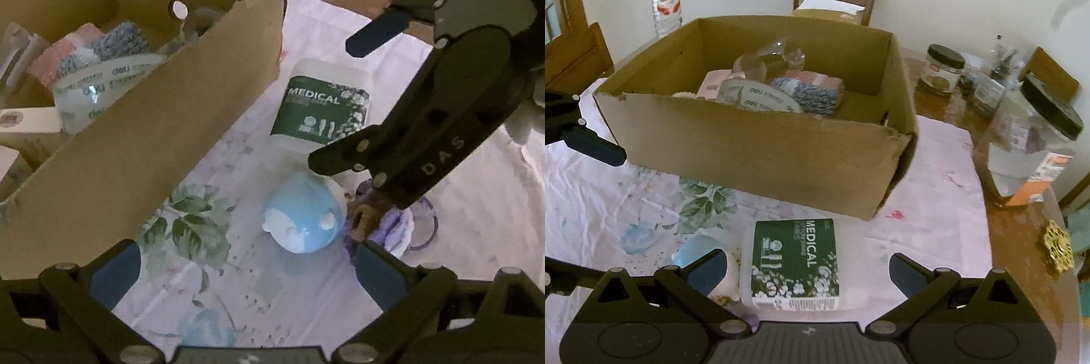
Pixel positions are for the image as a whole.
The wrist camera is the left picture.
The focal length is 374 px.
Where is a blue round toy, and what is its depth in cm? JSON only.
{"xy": [303, 215], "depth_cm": 19.9}
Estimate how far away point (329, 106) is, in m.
0.240
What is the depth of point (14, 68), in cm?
26.2
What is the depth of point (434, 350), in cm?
5.4
